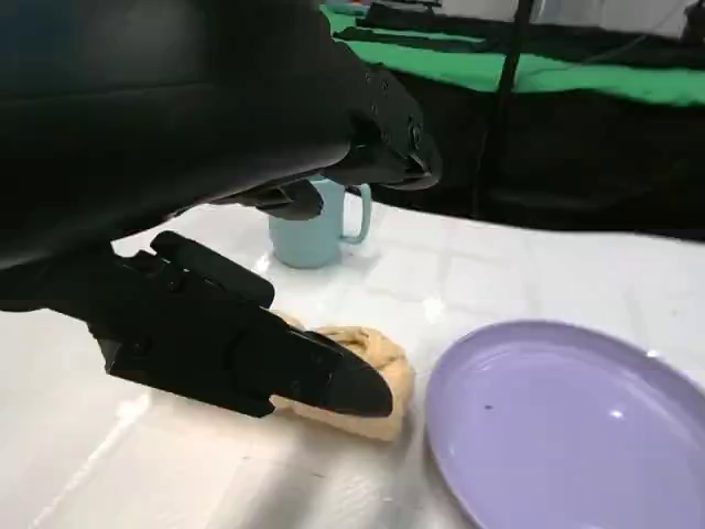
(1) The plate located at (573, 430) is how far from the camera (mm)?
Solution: 287
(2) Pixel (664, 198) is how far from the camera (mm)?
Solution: 765
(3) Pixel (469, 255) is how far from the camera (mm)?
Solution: 487
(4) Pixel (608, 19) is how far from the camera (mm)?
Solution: 1660
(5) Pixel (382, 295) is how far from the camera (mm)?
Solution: 422
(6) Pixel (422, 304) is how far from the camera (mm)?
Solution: 411
